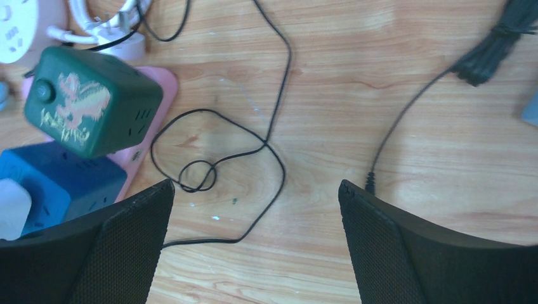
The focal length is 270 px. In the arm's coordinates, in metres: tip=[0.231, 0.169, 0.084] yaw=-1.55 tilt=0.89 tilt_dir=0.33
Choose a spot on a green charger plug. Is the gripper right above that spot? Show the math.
Green charger plug: pixel (94, 99)
Going straight down, the gripper lands at: (291, 172)
Offset right in the image ≈ -0.095 m
Offset up in the image ≈ 0.049 m
Image right, in the arm's axes = (cos(yaw), sin(yaw)) = (cos(-1.55), sin(-1.55)) = (0.021, -1.000)
Image up, in the arm's axes = (-sin(yaw), cos(yaw)) = (1.000, 0.021)
Move = offset right × image right + offset up × image up = -0.095 × (0.021, -1.000) + 0.049 × (1.000, 0.021) = (0.047, 0.096) m
Target = tip + move = (0.231, 0.169) + (0.047, 0.096) = (0.278, 0.265) m
Length of the move = √(0.047² + 0.096²) = 0.107 m
Lined up (within 0.02 m)? 0.107 ≥ 0.02, so no
